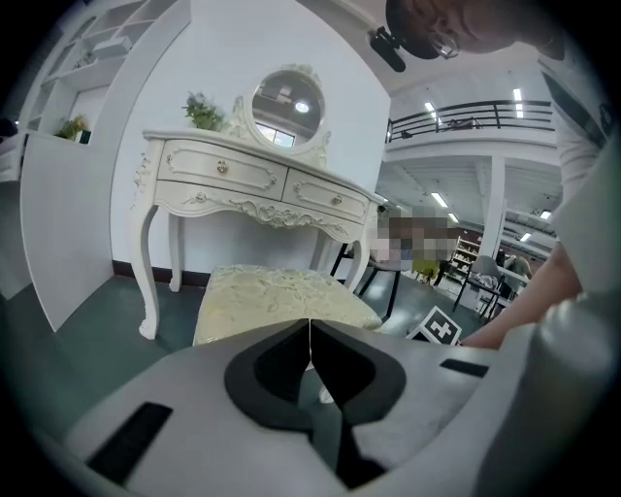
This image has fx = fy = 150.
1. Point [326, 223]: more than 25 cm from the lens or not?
Yes
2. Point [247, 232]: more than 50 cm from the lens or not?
Yes
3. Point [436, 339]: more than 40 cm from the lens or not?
No
